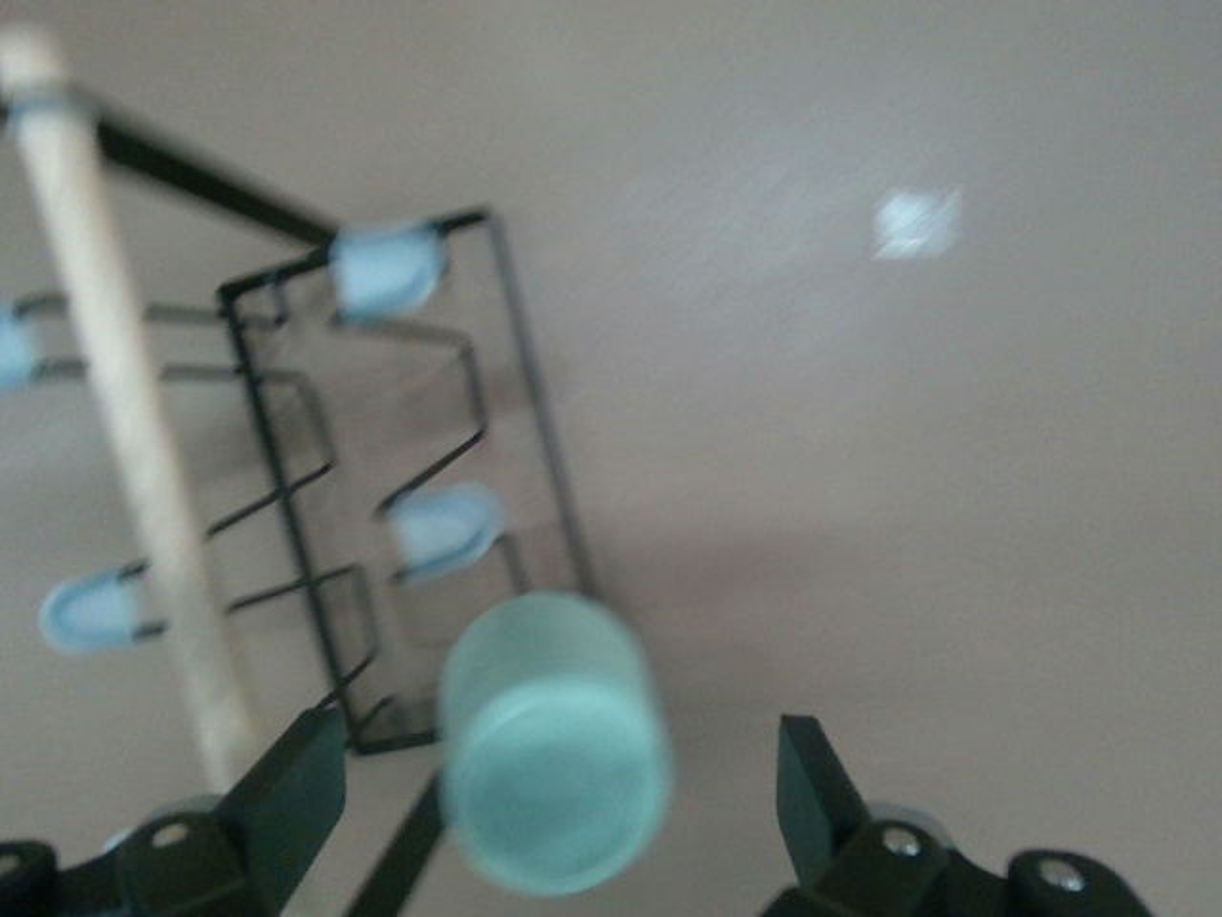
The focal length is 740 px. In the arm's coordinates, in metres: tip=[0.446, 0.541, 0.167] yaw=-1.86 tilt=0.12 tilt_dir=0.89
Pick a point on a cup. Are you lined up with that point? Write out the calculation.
Cup: at (552, 765)
Where the gripper would land: (590, 669)
Offset right in the picture ≈ -0.009 m
Offset up in the picture ≈ -0.022 m
Picture right, in the arm's axes = (cos(yaw), sin(yaw)) = (cos(-1.86), sin(-1.86)) = (-0.285, -0.958)
Picture up, in the arm's axes = (-sin(yaw), cos(yaw)) = (0.958, -0.285)
Move = offset right × picture right + offset up × picture up = -0.009 × (-0.285, -0.958) + (-0.022) × (0.958, -0.285) = (-0.019, 0.015) m
Goal = tip + move = (0.446, 0.541) + (-0.019, 0.015) = (0.427, 0.556) m
Length of the move = √((-0.019)² + 0.015²) = 0.024 m
Lined up (within 0.02 m)? 0.024 ≥ 0.02, so no
